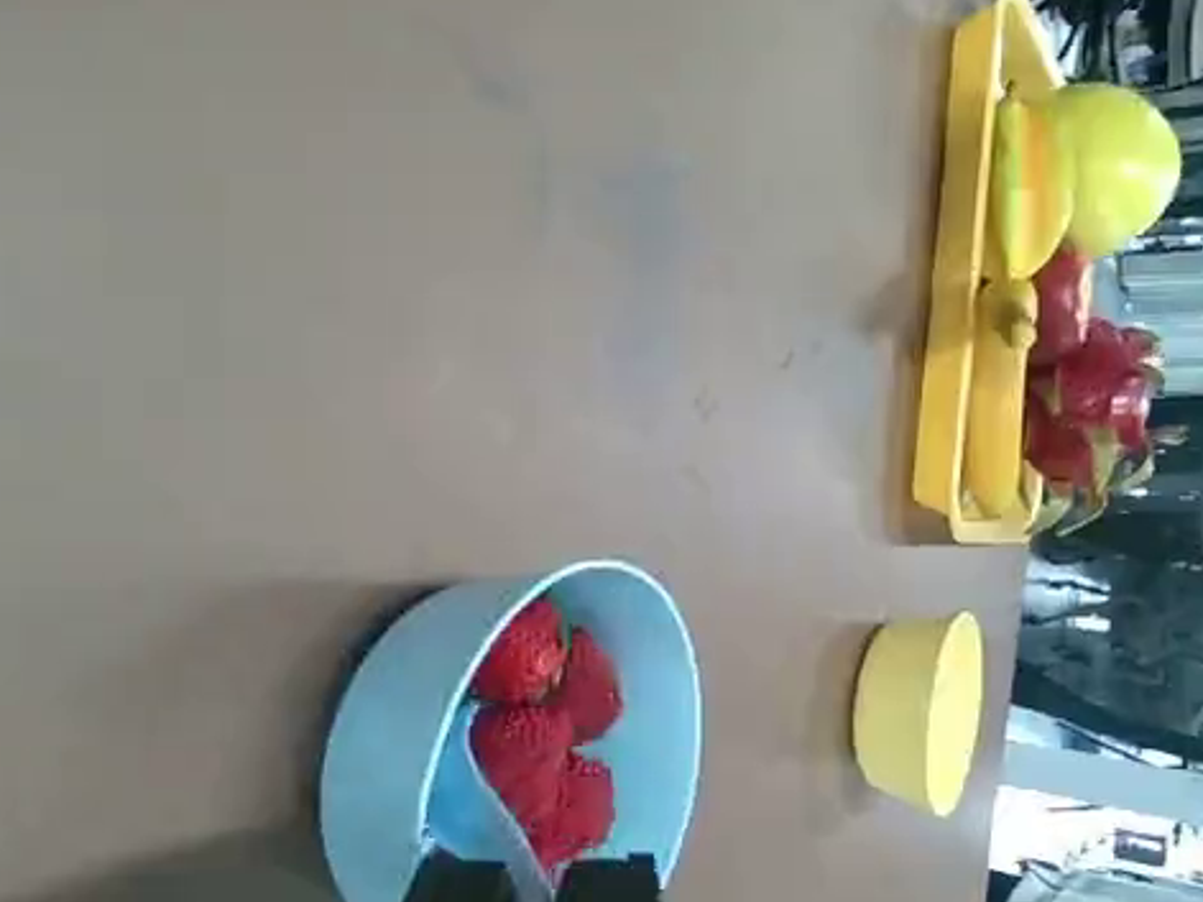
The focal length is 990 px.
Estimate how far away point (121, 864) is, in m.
0.200
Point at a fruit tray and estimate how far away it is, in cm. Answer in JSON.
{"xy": [982, 364], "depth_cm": 60.9}
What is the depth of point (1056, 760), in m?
2.392
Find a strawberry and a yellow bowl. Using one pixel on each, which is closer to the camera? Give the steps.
Strawberry: at (522, 665), depth: about 24.8 cm
Yellow bowl: at (918, 696), depth: about 52.4 cm
Comparison: 24.8 < 52.4
Answer: strawberry
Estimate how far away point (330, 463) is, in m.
0.234
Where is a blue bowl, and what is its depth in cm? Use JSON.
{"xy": [402, 785], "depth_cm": 20.4}
